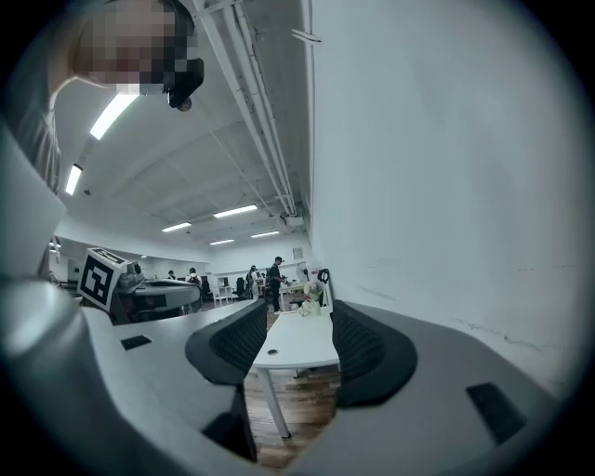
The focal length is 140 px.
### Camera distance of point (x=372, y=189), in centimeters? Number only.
36.3

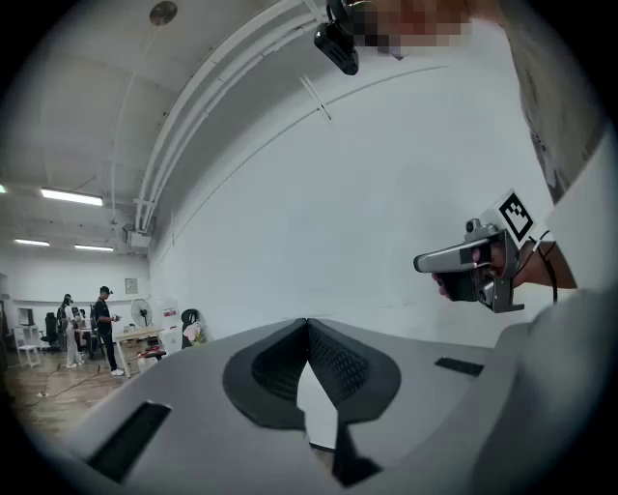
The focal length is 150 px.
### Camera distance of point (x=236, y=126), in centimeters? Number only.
120.1

